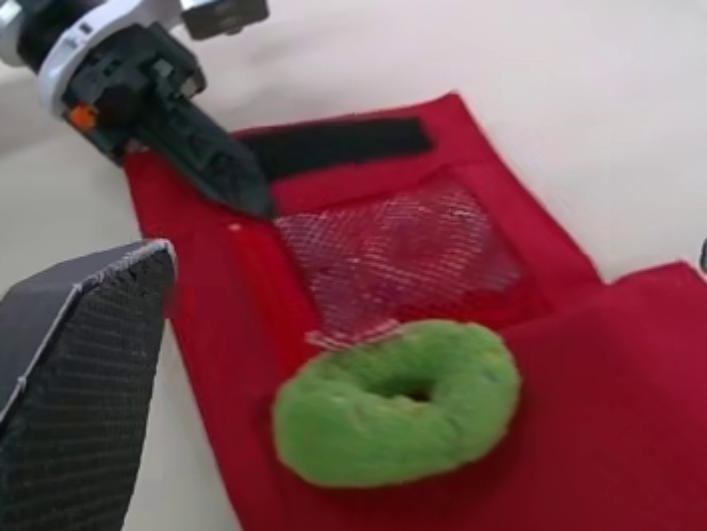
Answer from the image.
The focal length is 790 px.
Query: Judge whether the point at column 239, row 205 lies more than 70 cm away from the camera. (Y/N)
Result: N.
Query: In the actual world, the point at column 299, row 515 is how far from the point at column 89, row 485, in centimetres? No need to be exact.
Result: 20 cm.
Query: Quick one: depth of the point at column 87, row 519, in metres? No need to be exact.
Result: 0.07 m.
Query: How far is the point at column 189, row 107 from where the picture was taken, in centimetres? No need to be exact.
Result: 37 cm.
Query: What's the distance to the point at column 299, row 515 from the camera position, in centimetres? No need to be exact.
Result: 26 cm.
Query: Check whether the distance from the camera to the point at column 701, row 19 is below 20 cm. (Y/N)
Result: N.
